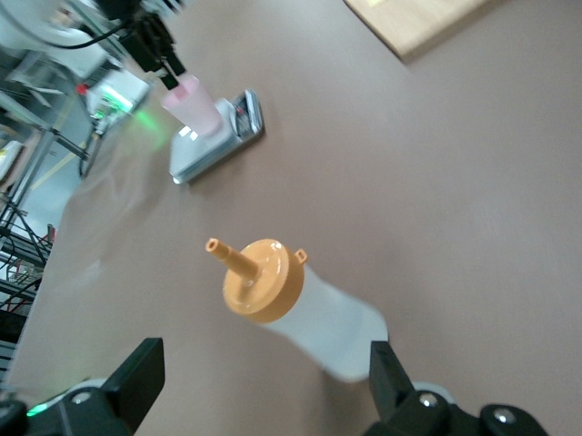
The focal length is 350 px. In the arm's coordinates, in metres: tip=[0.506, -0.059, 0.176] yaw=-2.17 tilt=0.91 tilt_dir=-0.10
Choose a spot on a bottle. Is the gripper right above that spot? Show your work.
Bottle: pixel (274, 290)
Where the gripper would land: (395, 402)
Error right in the picture ~ -0.013 m
Error up in the picture ~ 0.041 m
Picture right, in the arm's axes = (cos(yaw), sin(yaw)) = (cos(-2.17), sin(-2.17)) = (-0.564, -0.826)
Picture up, in the arm's axes = (-sin(yaw), cos(yaw)) = (0.826, -0.564)
Move = error right * picture right + error up * picture up = -0.013 * (-0.564, -0.826) + 0.041 * (0.826, -0.564) = (0.041, -0.012) m
Goal = tip + move = (0.506, -0.059) + (0.041, -0.012) = (0.547, -0.071) m
Length of the move = sqrt(0.041**2 + (-0.012)**2) = 0.043 m
Lined up (within 0.02 m)? 0.043 >= 0.02, so no
